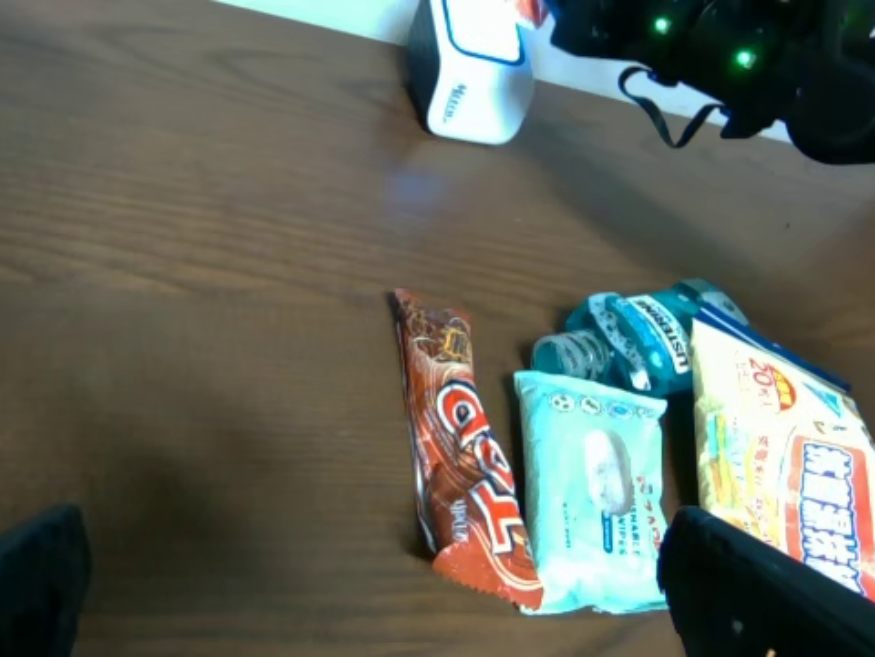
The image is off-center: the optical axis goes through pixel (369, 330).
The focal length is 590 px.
### where is the red candy bar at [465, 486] relative to the camera? answer as x, y, z in cm, using x right, y up, z backward.
4.3, -7.1, -26.8

### From the gripper camera's point of view, where exactly is the bottle? Please answer with x, y, z in cm using the axes x right, y up, z backward.
14.4, -1.0, -34.3

